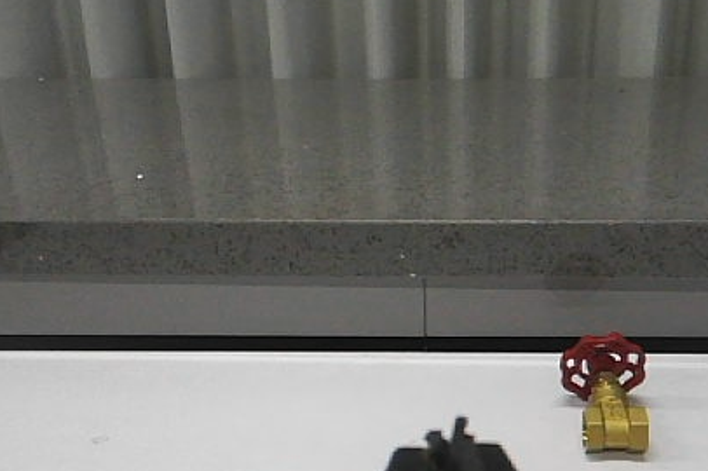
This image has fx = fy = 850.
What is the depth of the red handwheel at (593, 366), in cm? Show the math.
Physical size ≈ 5.0 cm
Endpoints: (560, 369), (644, 362)
Apparent size = √((644 − 560)² + (369 − 362)²) = 84 px
Distance = focal length × physical size / apparent size = 850 × 5.0 / 84 = 50.6 cm
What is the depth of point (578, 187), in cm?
64.0
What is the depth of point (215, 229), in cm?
57.8
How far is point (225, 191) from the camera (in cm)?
64.5
